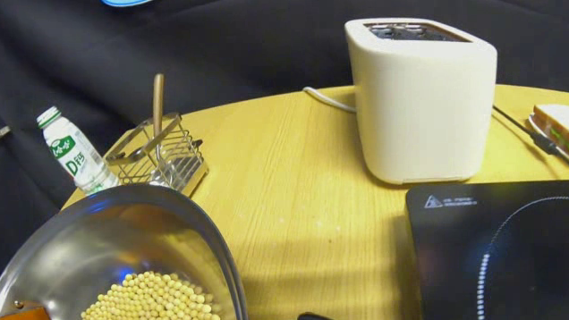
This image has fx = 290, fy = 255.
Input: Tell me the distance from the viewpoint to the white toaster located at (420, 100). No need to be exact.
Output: about 22 cm
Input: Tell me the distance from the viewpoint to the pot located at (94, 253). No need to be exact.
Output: about 20 cm
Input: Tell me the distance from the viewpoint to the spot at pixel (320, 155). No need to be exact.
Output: about 38 cm
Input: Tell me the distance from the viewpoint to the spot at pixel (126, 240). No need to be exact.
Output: about 20 cm
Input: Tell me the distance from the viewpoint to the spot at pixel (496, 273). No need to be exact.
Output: about 13 cm
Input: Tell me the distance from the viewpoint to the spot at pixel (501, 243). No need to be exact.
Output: about 15 cm
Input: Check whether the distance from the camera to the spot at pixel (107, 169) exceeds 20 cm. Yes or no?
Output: yes
